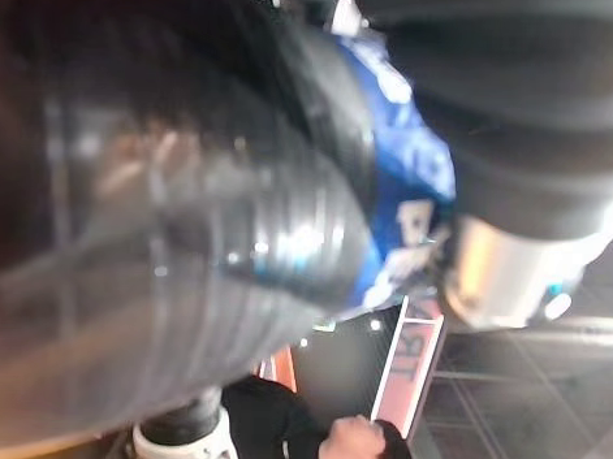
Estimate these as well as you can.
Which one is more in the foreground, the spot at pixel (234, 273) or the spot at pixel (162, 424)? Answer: The spot at pixel (234, 273).
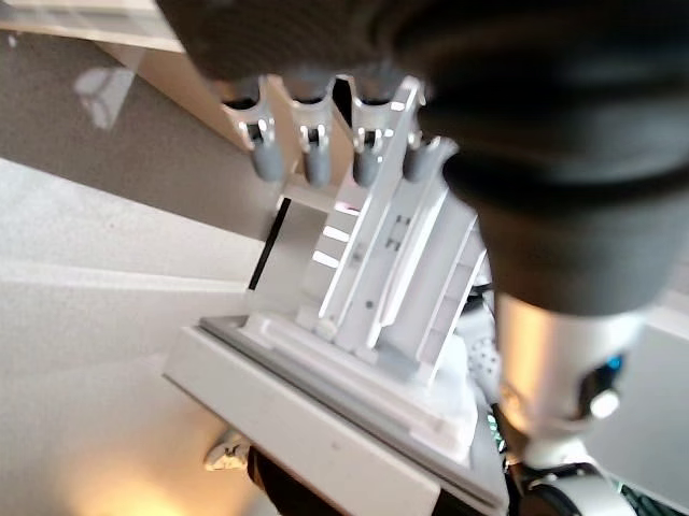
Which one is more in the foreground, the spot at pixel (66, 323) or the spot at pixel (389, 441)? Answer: The spot at pixel (389, 441).
